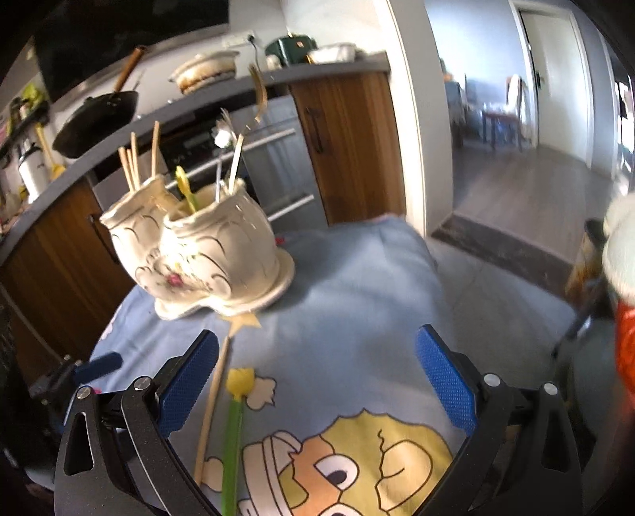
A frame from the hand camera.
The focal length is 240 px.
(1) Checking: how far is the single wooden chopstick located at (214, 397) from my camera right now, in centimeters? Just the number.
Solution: 16.8
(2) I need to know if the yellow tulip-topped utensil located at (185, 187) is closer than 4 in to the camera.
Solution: Nope.
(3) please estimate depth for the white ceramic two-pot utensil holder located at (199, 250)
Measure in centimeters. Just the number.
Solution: 17.5
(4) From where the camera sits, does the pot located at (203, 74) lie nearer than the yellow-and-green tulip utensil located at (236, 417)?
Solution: Nope.
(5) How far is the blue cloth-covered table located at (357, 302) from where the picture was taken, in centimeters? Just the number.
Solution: 21.4
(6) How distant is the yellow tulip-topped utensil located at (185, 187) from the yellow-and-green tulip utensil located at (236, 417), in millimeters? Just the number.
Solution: 208
